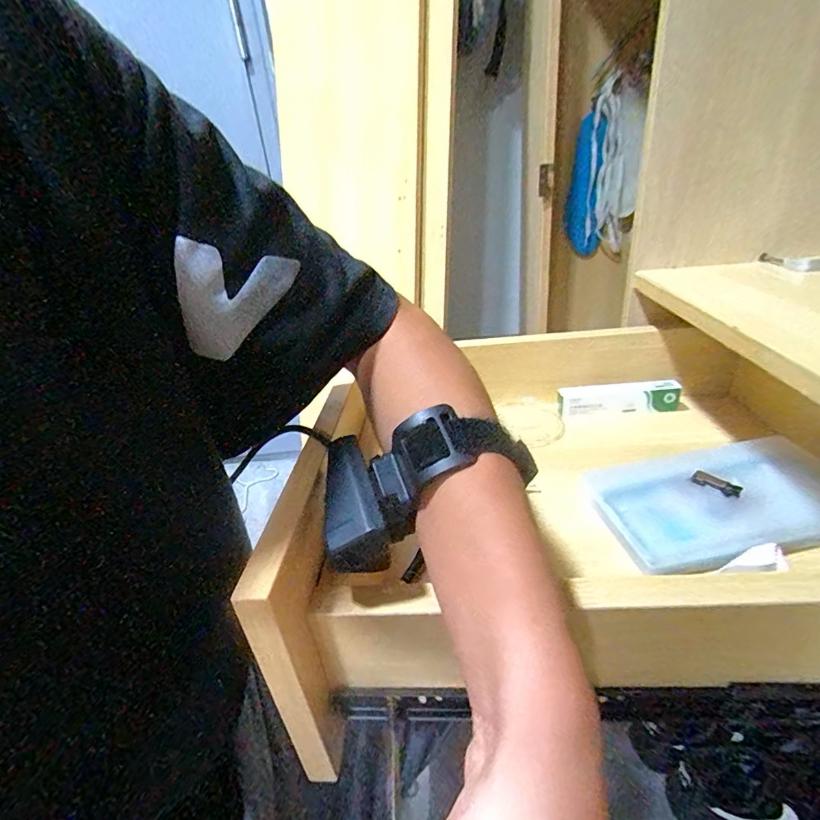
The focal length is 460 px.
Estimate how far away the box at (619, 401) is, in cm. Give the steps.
Edge pixels: (558, 403), (682, 394)
Real size ~ 13.2 cm
Apparent size = sqrt((682 - 558)**2 + (403 - 394)**2) = 124 px
Distance = focal length * real size / apparent size = 460 * 13.2 / 124 = 49.0 cm
